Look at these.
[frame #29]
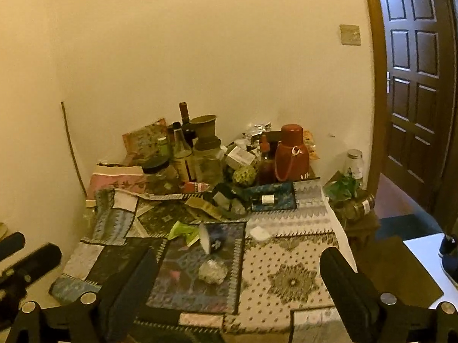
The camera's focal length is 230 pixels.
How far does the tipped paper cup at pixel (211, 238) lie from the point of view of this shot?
493 mm

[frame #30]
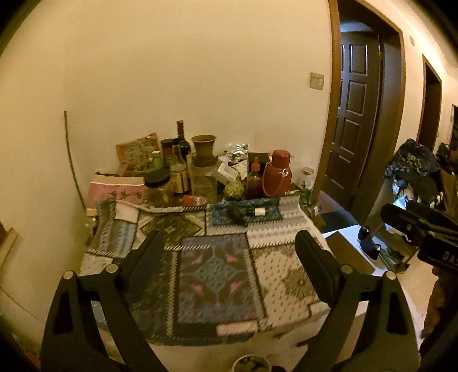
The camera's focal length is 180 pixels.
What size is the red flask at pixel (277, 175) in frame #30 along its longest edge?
158 mm

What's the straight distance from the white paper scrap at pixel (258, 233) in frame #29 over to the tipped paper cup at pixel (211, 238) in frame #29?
126 mm

